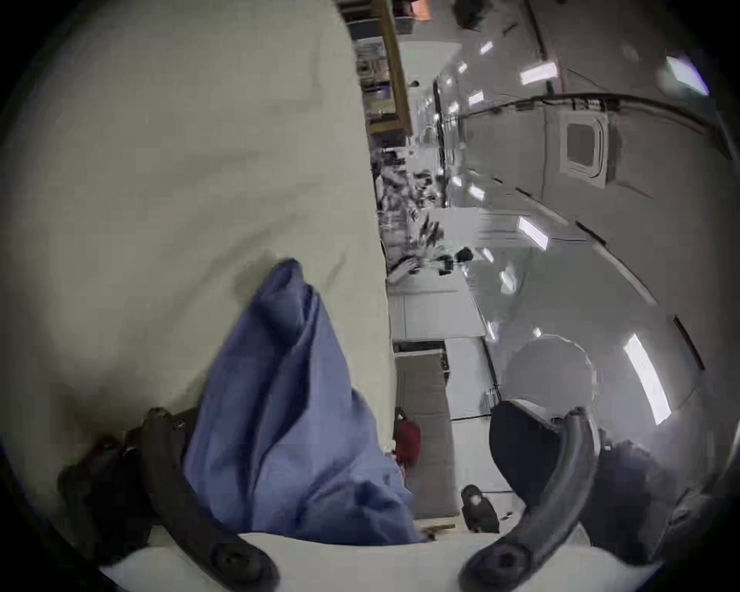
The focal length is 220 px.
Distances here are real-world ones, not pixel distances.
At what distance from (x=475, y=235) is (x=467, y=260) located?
3.718 metres

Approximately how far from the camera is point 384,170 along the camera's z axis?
335.2cm

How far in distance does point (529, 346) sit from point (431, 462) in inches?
50.89

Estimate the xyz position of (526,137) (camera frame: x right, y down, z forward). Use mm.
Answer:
(4775, -4905, 4382)

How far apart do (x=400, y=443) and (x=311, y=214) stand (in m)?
1.130

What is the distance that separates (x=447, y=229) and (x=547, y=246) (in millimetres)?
3005

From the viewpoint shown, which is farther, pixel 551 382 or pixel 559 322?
pixel 559 322

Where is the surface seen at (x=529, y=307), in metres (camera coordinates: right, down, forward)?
(5.385, 0.357, 6.186)

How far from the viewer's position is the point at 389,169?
336.1 centimetres

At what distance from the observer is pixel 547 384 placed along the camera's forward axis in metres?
1.282

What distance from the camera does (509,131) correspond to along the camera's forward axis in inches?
195.77

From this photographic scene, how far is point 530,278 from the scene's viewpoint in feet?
19.732

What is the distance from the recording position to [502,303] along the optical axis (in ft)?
26.242

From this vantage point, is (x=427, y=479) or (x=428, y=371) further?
(x=428, y=371)

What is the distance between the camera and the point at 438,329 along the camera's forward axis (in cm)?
318.6

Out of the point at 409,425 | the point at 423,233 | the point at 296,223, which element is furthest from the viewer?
the point at 423,233

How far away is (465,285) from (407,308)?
4.111 feet

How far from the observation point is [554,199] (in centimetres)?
416.4

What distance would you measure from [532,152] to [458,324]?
19.712ft

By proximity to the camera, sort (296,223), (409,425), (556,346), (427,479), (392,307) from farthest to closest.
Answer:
(392,307)
(556,346)
(409,425)
(427,479)
(296,223)

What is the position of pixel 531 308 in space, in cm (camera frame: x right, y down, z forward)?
(536.6, 40.3, 605.8)

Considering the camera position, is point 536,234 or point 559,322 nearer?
point 536,234

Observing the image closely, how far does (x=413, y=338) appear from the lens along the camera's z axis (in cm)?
312.4
